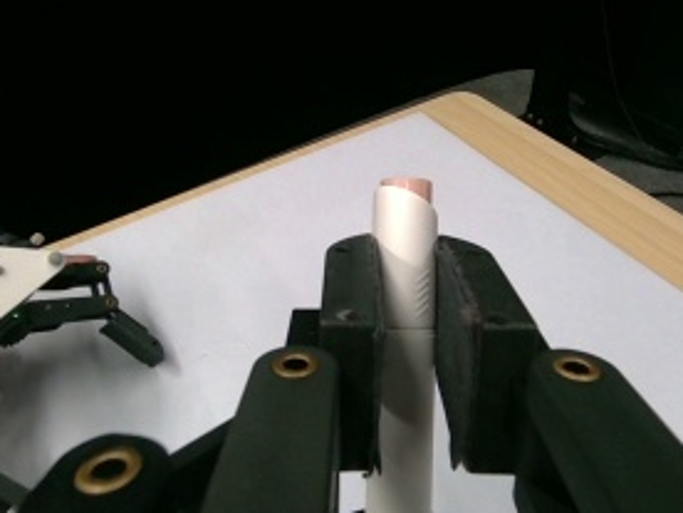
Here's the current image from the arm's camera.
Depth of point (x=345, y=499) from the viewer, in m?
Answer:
Point (x=345, y=499) has a depth from the camera of 0.280 meters.
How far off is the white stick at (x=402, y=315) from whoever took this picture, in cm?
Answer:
In camera coordinates, the white stick at (x=402, y=315) has a depth of 9.8 centimeters.
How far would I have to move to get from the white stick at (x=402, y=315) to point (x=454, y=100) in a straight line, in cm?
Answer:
The distance separating the white stick at (x=402, y=315) and point (x=454, y=100) is roughly 52.7 centimeters.
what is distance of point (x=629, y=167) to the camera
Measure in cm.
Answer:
The camera sees point (x=629, y=167) at a depth of 145.7 centimeters.
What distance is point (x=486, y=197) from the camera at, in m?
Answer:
The distance from the camera to point (x=486, y=197) is 0.436 meters.
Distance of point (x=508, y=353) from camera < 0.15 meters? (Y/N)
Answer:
Y
